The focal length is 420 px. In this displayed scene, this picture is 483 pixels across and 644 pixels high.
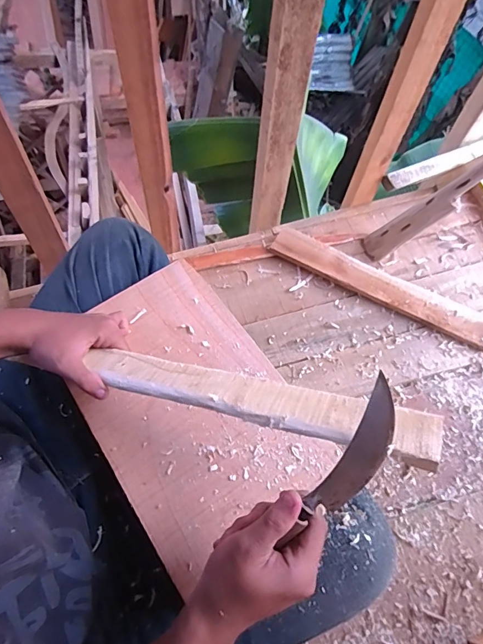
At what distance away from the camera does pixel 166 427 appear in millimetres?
443

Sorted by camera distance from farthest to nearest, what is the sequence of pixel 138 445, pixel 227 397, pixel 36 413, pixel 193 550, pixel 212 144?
pixel 212 144 > pixel 36 413 > pixel 138 445 > pixel 193 550 > pixel 227 397

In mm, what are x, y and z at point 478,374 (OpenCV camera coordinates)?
(391, 88, 734)

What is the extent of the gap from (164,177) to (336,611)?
603mm

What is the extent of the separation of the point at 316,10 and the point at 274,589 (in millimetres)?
613

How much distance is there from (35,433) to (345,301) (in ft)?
1.827

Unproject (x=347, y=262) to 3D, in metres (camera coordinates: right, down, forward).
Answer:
(0.192, -0.110, 0.803)

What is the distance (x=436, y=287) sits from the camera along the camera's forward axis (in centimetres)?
80.5

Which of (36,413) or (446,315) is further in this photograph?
(446,315)

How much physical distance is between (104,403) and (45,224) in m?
0.379

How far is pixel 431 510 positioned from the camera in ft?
2.069

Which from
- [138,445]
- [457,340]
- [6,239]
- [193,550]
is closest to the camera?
[193,550]

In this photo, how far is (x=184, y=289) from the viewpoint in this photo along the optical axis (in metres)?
0.516

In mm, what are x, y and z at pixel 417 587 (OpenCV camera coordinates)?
(235, 360, 582)

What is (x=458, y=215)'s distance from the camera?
0.881m

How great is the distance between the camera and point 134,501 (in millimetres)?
411

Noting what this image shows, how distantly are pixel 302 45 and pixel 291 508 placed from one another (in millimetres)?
549

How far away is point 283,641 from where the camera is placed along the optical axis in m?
0.401

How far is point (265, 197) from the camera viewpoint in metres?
0.775

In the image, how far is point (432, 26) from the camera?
1.971 ft

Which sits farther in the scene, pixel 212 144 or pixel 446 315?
pixel 212 144

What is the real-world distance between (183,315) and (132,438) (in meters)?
0.153

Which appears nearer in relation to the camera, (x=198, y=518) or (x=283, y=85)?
(x=198, y=518)
